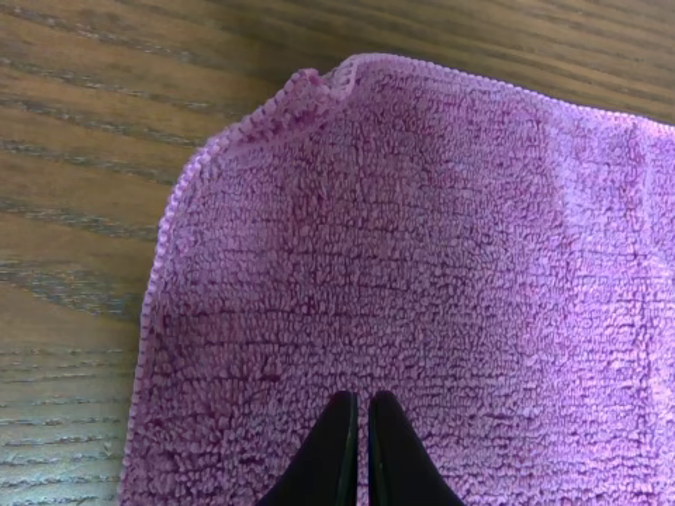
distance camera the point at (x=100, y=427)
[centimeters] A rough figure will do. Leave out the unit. 10
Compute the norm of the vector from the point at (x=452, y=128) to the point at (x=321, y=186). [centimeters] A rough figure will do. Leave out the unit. 4
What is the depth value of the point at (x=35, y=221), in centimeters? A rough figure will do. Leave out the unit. 10
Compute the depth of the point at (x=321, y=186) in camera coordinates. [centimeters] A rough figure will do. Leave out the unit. 11
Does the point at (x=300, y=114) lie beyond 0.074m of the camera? yes
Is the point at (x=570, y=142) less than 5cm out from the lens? no
